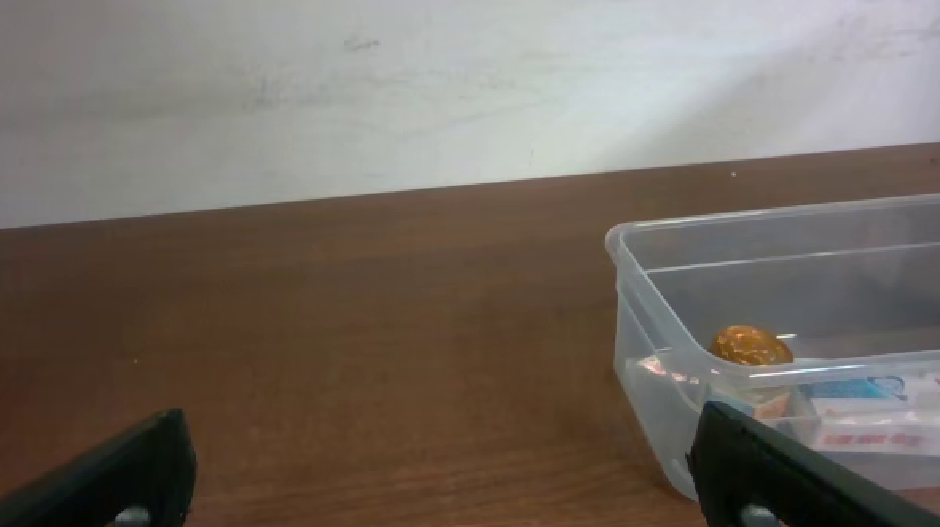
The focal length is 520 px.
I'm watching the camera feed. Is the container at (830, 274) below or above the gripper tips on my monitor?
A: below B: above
B

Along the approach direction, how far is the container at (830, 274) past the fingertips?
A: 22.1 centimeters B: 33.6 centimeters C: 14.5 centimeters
A

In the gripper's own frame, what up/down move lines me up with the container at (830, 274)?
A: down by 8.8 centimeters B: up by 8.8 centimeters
A

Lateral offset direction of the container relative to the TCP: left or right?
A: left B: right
B

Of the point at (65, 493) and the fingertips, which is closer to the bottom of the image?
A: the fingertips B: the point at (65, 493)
B

